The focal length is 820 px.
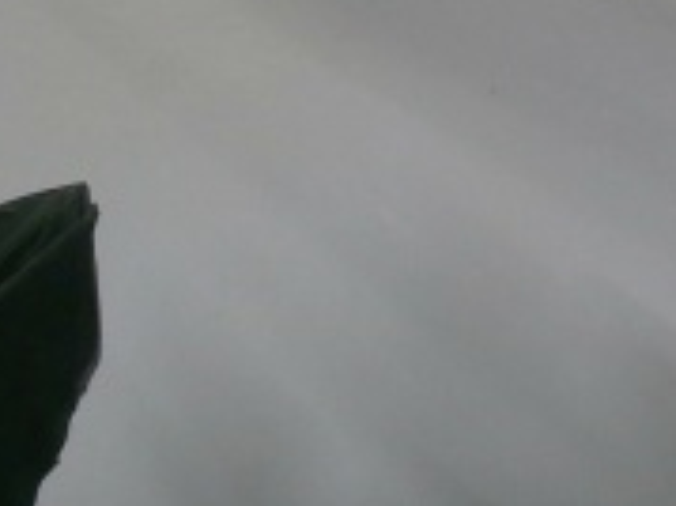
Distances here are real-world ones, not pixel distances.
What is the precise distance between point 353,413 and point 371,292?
28 millimetres

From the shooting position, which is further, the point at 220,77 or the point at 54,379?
the point at 220,77

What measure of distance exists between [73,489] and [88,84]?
11.6 centimetres

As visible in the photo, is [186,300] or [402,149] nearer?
[186,300]

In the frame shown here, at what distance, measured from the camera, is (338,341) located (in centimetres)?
16.0

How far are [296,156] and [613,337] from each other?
0.273 feet

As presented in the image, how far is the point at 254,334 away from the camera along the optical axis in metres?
0.162

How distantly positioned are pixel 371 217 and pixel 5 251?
4.62 inches

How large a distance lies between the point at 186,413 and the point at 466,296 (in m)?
0.058

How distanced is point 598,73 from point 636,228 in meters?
0.055

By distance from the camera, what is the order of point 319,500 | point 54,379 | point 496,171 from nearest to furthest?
point 54,379
point 319,500
point 496,171

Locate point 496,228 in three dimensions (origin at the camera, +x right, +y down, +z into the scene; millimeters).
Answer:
(34, -6, 177)

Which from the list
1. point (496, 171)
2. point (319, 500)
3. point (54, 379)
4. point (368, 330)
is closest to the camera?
point (54, 379)

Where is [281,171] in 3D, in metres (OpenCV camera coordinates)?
(-0.013, -0.019, 0.193)

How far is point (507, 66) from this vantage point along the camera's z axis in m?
0.215

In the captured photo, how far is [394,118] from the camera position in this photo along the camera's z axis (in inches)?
7.99

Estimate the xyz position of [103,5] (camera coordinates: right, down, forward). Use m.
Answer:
(-0.071, -0.076, 0.246)

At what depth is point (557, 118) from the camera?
0.200 metres

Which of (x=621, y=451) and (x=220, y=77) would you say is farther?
(x=220, y=77)

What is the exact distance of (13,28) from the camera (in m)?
0.240

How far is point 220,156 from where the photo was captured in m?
0.197

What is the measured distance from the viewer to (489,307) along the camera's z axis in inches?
6.42

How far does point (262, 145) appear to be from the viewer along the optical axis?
199 millimetres
